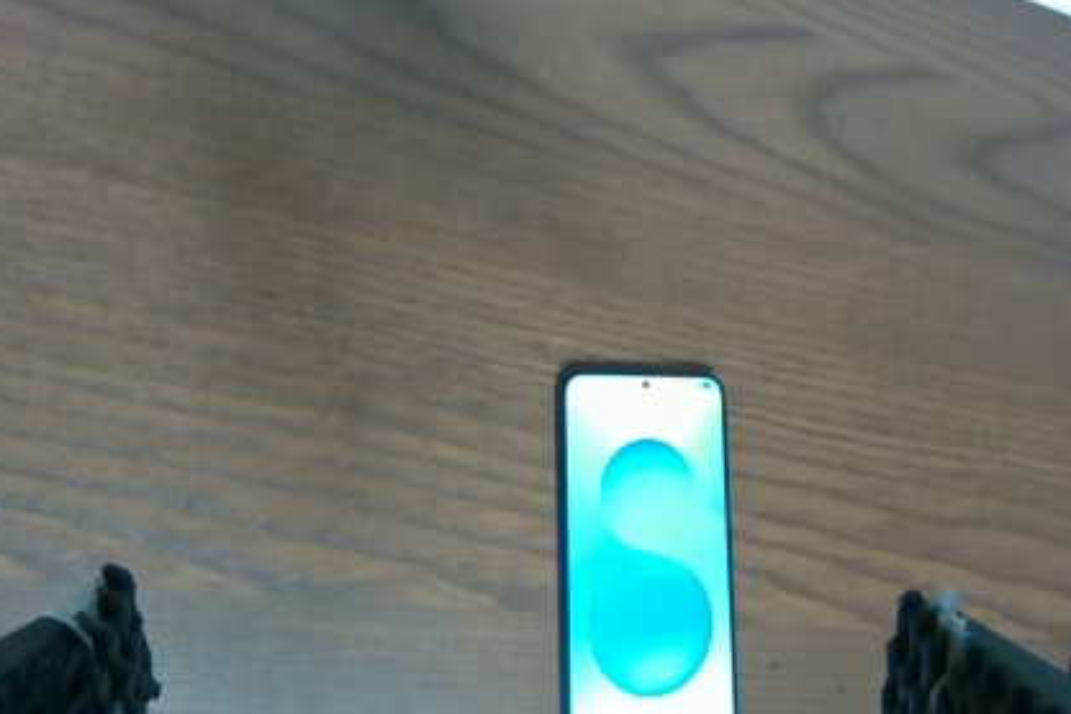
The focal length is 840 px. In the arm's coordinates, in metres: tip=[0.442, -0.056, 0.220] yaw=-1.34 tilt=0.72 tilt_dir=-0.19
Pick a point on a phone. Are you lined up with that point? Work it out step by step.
Phone: at (648, 594)
Spot straight below the gripper: (310, 557)
Gap right in the image ≈ 0.132 m
Gap up in the image ≈ -0.016 m
Image right, in the arm's axes = (cos(yaw), sin(yaw)) = (cos(-1.34), sin(-1.34)) = (0.229, -0.973)
Image up, in the arm's axes = (-sin(yaw), cos(yaw)) = (0.973, 0.229)
Move = gap right * image right + gap up * image up = 0.132 * (0.229, -0.973) + (-0.016) * (0.973, 0.229) = (0.015, -0.132) m
Target = tip + move = (0.442, -0.056) + (0.015, -0.132) = (0.457, -0.188) m
Distance to move = sqrt(0.015^2 + (-0.132)^2) = 0.133 m
Lined up (within 0.02 m)? 0.133 >= 0.02, so no
